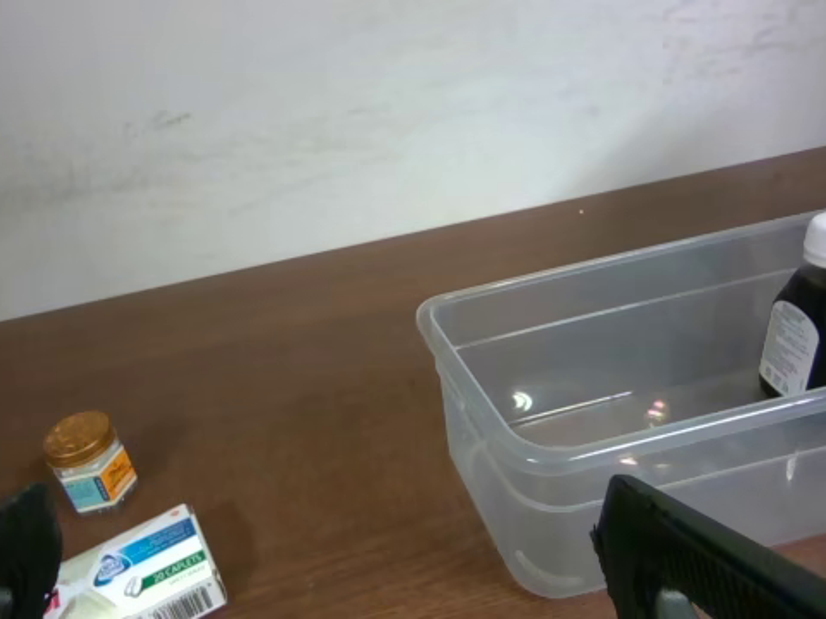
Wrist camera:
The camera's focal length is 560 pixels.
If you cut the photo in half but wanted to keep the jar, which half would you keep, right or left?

left

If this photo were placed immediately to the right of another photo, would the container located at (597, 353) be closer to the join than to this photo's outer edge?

no

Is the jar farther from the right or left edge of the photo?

right

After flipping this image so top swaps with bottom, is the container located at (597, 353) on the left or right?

right

